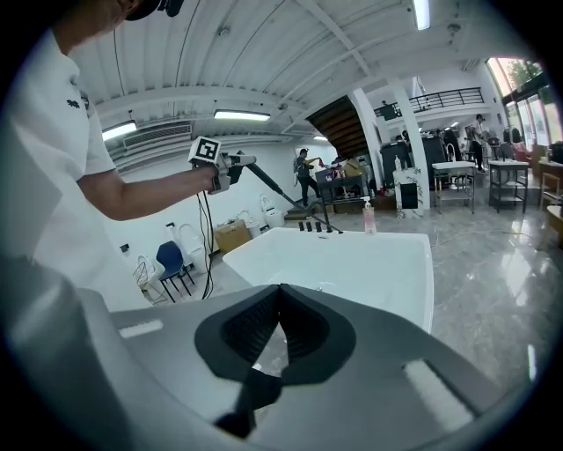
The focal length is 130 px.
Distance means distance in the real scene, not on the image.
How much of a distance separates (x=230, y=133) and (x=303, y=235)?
3479mm

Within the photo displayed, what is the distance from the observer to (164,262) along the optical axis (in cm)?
170.7

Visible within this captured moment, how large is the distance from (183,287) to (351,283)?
2.530 meters

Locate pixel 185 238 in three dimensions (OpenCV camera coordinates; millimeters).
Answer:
(-1983, 369, 2375)

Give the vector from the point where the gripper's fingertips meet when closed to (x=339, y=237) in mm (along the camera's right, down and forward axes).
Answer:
(445, 77, 857)

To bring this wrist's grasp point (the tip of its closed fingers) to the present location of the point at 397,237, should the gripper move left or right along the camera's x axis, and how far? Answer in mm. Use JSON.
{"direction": "right", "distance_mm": 706}

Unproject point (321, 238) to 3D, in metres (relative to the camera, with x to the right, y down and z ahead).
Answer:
(0.335, 0.150, 1.085)

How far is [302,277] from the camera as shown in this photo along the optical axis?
1.260 meters

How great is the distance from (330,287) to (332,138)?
4.338m

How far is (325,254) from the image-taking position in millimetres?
1070

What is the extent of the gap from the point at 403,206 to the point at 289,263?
6.949ft

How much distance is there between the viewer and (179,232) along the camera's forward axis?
7.735ft

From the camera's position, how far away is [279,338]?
2.699 feet

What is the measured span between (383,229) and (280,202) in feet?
9.919

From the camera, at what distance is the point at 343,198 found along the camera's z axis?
9.577 feet

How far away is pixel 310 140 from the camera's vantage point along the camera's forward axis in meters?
5.154

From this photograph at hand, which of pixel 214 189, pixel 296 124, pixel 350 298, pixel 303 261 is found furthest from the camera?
pixel 296 124

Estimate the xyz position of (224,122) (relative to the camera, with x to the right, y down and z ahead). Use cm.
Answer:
(-131.2, -224.9, 252.9)

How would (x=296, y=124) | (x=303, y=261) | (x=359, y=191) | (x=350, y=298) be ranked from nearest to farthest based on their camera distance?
(x=350, y=298), (x=303, y=261), (x=359, y=191), (x=296, y=124)

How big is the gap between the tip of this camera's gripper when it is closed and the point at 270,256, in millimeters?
1431

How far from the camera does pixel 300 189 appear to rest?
476.0 centimetres

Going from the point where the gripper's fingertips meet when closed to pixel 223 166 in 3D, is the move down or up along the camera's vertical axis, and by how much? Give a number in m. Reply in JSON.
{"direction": "up", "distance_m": 0.200}

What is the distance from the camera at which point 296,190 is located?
4633 millimetres

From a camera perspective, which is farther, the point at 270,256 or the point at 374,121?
the point at 374,121

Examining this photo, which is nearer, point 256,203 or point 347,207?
point 347,207

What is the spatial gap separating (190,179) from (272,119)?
365.3 centimetres

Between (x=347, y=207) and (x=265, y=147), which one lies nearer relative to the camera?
(x=347, y=207)
